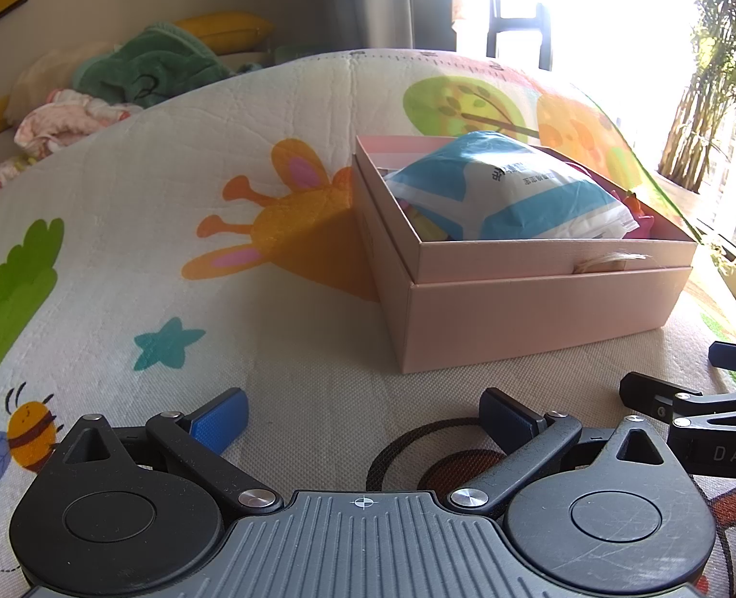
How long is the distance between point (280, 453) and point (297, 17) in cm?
108.2

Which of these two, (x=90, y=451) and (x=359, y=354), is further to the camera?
(x=359, y=354)

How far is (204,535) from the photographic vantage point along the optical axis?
0.046 m

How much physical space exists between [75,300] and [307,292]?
0.190 m

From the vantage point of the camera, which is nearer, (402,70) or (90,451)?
(90,451)

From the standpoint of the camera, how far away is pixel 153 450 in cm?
7.9

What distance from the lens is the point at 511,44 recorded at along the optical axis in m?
2.237

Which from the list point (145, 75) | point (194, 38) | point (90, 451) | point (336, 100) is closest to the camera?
point (90, 451)

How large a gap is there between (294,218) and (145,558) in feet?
0.936

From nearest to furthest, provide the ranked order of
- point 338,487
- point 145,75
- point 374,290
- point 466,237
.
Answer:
point 338,487
point 466,237
point 374,290
point 145,75

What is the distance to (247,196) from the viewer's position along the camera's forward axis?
311mm

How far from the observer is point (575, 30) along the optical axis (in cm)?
166.0

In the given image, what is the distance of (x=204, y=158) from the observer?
0.307m

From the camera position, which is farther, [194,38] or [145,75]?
[194,38]

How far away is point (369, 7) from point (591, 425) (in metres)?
0.777

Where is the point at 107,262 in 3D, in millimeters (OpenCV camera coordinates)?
(-227, -33, 254)

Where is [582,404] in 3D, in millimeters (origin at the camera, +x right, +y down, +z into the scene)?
(107, 52, 151)

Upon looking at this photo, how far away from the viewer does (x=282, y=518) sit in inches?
2.15

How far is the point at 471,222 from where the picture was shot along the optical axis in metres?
0.160

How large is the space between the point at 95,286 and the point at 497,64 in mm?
571

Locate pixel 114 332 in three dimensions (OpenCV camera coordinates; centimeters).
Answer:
(-16.0, 2.1, 18.8)

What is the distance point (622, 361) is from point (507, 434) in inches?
4.71

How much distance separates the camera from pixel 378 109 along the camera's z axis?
352 mm
